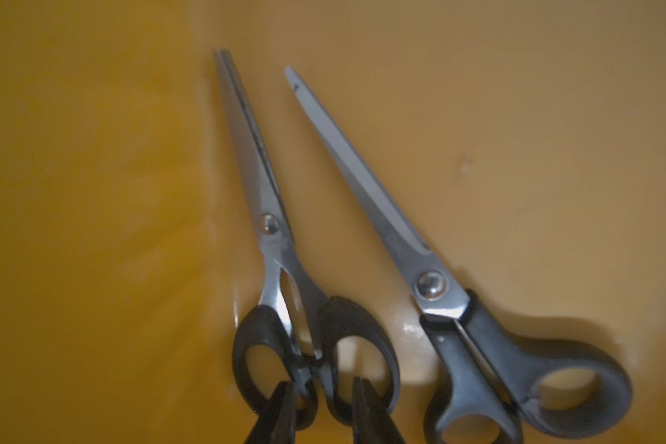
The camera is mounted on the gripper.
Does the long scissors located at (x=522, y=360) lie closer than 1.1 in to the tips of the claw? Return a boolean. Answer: false
